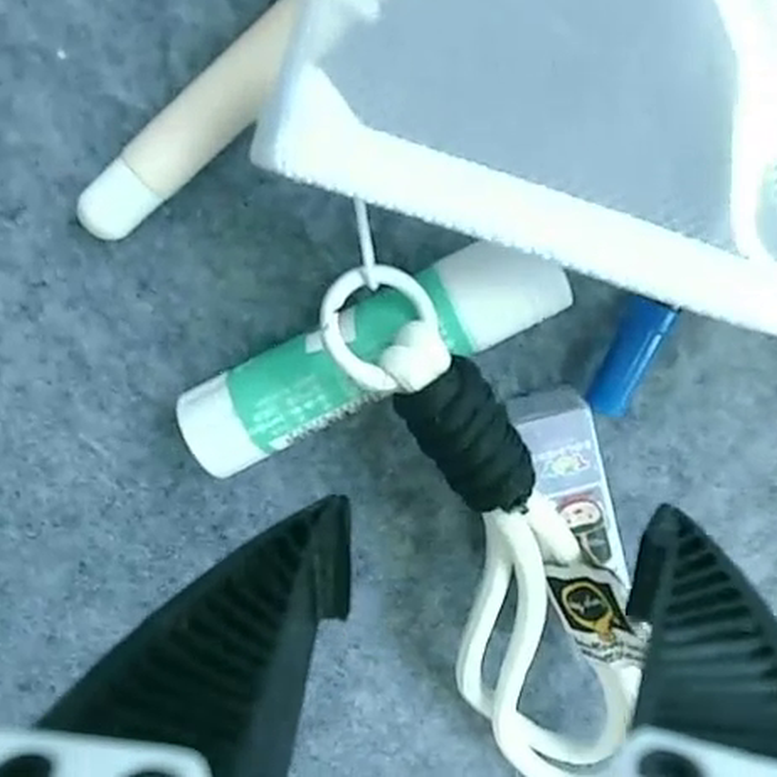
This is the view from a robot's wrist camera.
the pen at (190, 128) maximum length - 5.3 centimeters
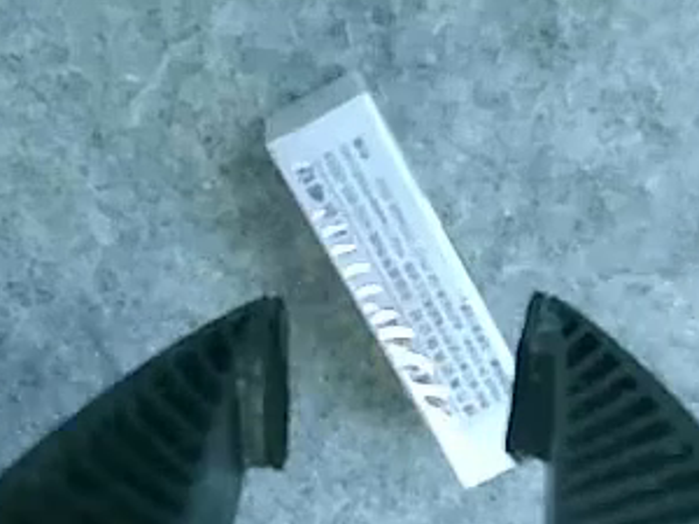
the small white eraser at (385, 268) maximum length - 6.1 centimeters
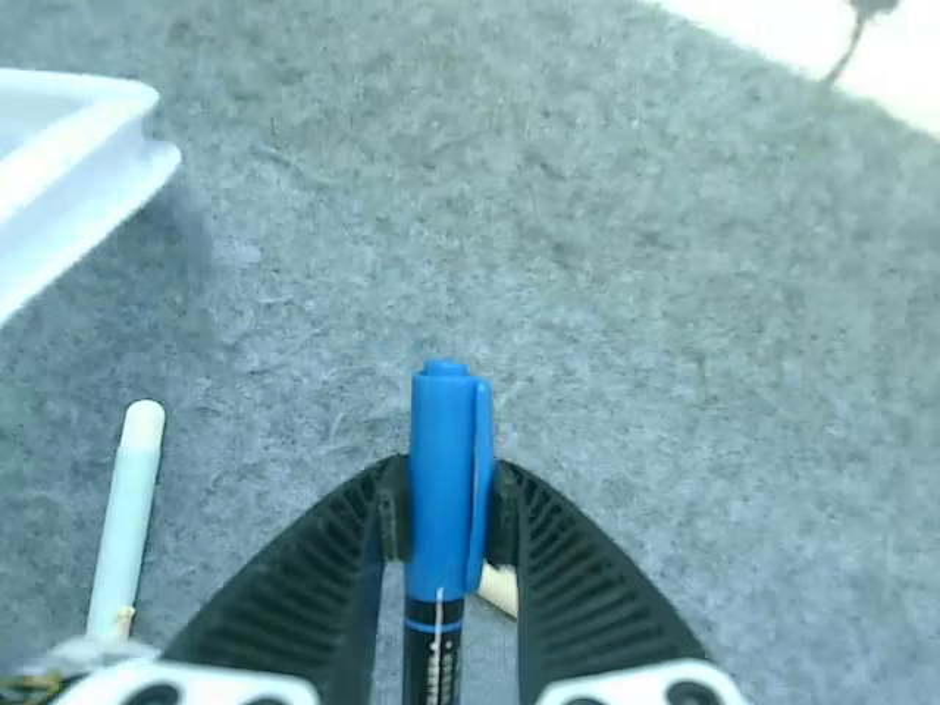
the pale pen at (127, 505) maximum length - 7.5 centimeters
